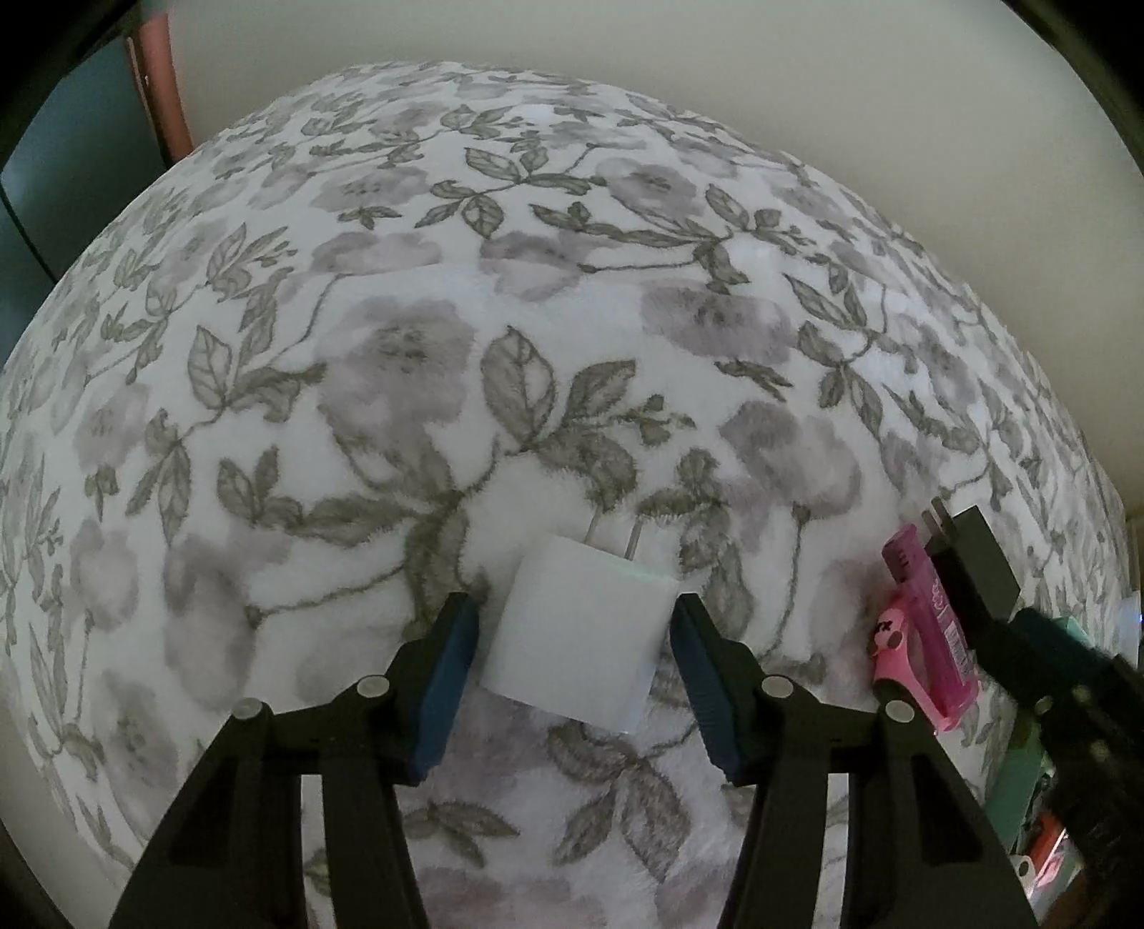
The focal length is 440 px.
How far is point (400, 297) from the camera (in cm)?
16.1
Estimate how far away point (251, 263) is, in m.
0.167
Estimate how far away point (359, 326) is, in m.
0.155
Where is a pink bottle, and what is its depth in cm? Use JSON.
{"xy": [919, 604], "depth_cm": 11.7}
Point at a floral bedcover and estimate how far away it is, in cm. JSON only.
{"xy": [427, 317], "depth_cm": 15.8}
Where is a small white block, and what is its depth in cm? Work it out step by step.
Location: (578, 640)
Opposite edges: (504, 607), (658, 658)
Apparent span = sqrt((658 - 504)**2 + (658 - 607)**2) = 162 px
True span ~ 4.1 cm
Distance = focal length * true span / apparent span = 440 * 4.1 / 162 = 11.1 cm
